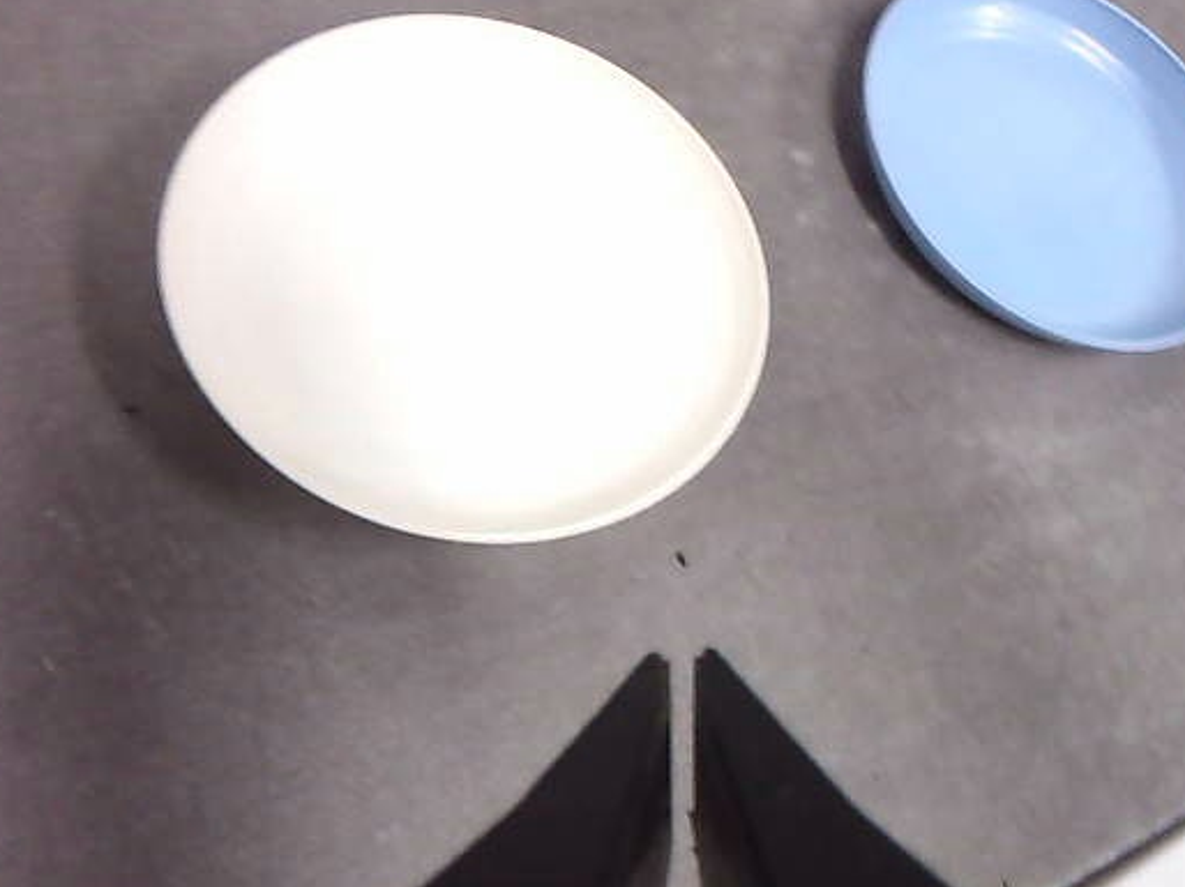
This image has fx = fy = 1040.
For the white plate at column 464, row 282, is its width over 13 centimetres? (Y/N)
Y
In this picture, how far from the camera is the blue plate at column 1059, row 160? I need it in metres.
The depth is 0.495 metres.
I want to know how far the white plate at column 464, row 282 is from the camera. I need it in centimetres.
37.9 centimetres, roughly.
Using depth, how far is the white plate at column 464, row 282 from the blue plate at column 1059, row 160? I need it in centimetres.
The distance is about 29.0 centimetres.
